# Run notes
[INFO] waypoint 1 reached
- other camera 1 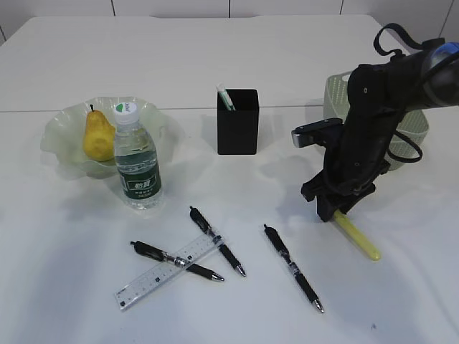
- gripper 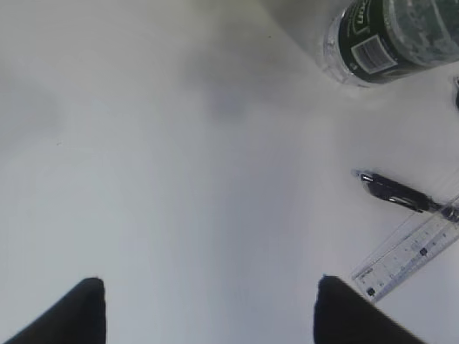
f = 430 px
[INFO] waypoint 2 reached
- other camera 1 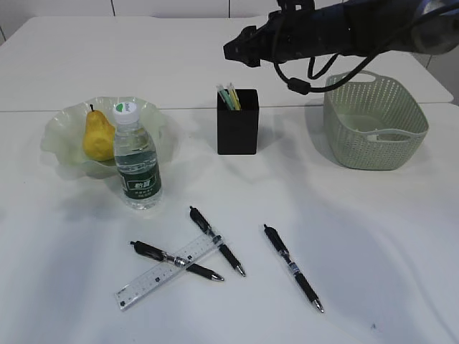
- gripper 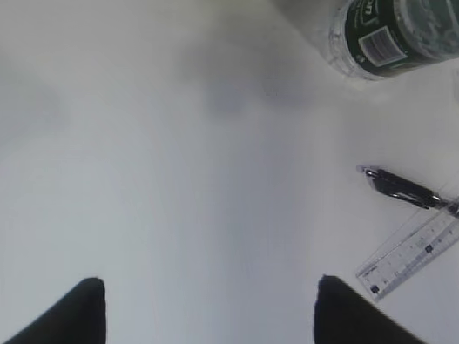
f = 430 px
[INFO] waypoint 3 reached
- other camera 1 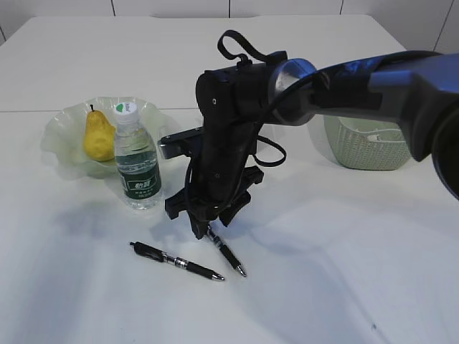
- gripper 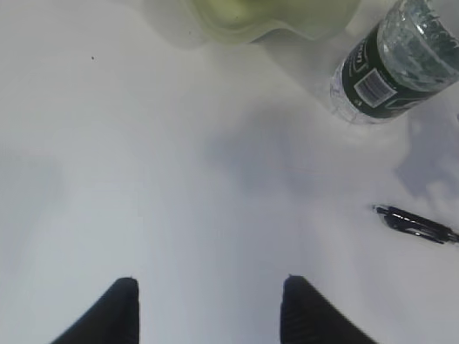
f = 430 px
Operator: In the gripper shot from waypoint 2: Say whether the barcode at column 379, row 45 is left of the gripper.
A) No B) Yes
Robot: A
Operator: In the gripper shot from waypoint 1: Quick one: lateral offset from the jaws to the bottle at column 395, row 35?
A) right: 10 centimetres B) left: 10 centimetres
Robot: A
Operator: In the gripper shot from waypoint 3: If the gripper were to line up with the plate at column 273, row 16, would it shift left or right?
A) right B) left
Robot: A
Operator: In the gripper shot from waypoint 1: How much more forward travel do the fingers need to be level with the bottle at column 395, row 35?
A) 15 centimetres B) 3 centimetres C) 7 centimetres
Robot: A
